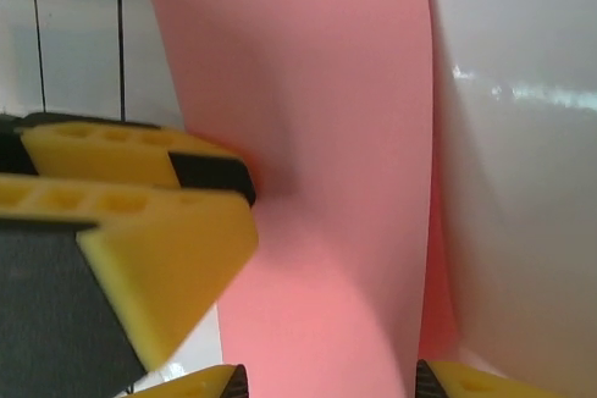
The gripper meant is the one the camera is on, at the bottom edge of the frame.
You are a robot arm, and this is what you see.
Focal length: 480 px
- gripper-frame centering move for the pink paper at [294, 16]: 1 centimetre to the left, 6 centimetres up
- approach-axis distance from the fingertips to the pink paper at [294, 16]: 6 centimetres
